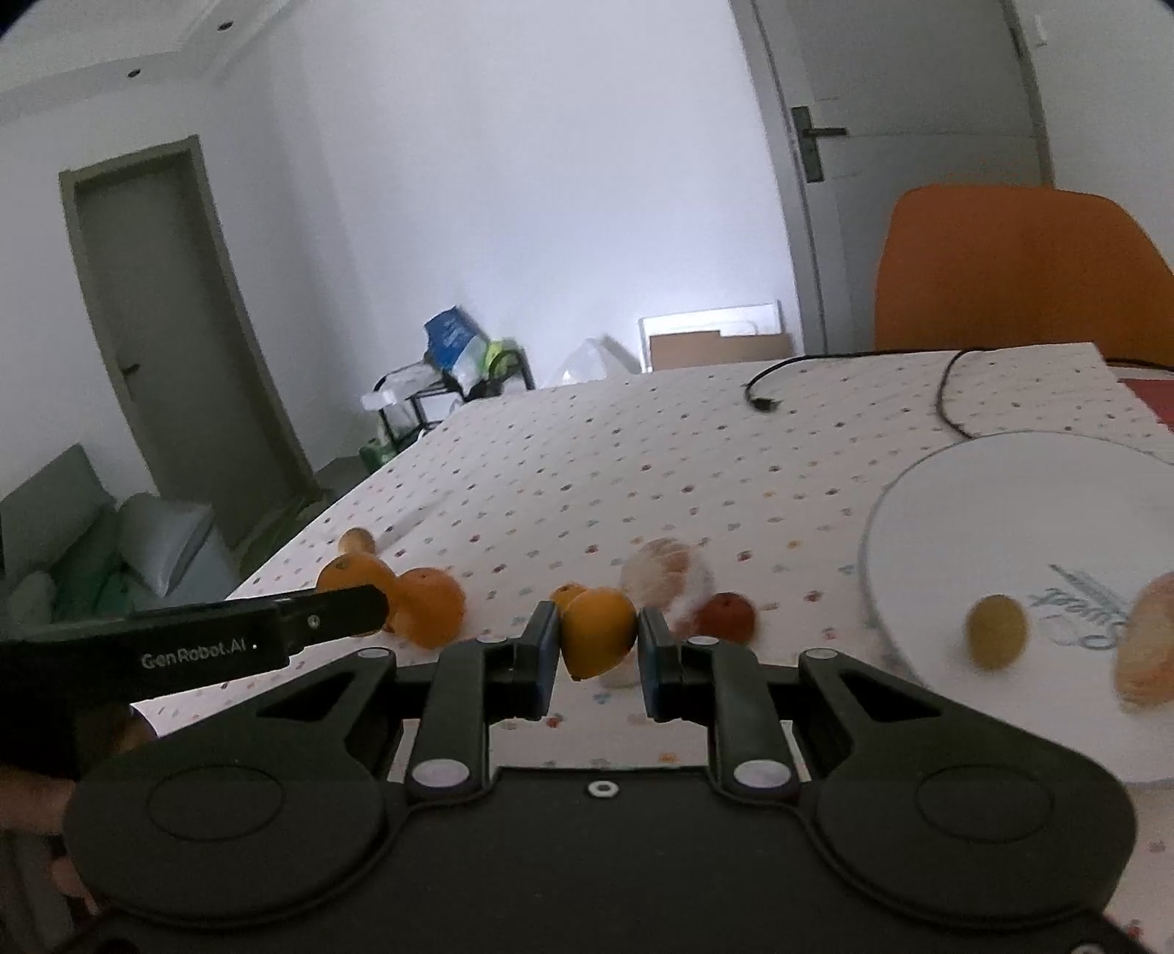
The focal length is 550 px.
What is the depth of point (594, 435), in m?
0.455
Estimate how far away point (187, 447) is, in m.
2.044
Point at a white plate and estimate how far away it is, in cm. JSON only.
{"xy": [1062, 525], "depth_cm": 19.9}
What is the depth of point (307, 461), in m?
2.584
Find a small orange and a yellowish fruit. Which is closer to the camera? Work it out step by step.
Small orange: at (348, 571), depth ≈ 21.1 cm
Yellowish fruit: at (601, 617), depth ≈ 12.9 cm
Comparison: 12.9 < 21.1
Closer: yellowish fruit
